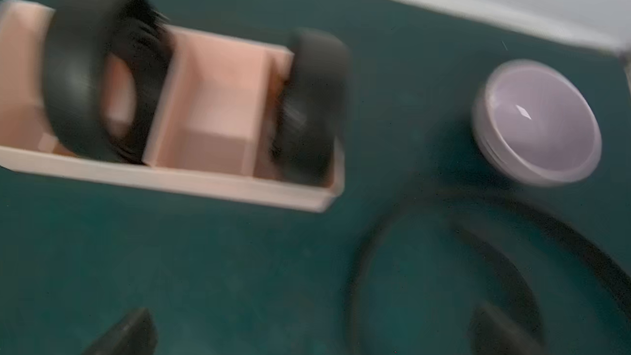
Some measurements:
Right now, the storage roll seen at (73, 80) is nineteen centimetres from the gripper tips.
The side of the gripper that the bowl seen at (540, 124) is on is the right.
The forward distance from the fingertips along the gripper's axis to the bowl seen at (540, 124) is twenty-eight centimetres.
